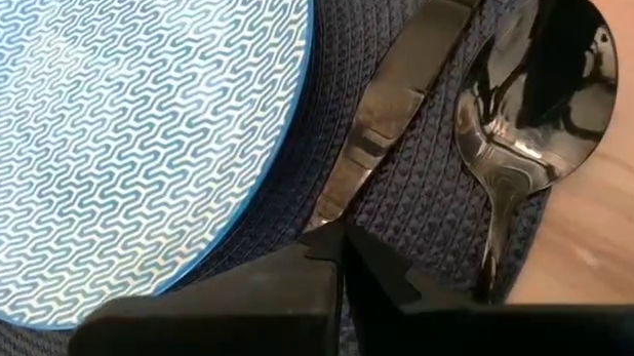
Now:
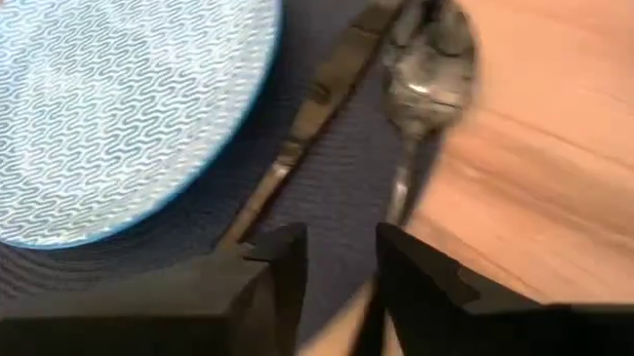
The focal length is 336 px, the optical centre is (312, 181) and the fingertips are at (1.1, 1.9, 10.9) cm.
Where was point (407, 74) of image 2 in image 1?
[496, 127]
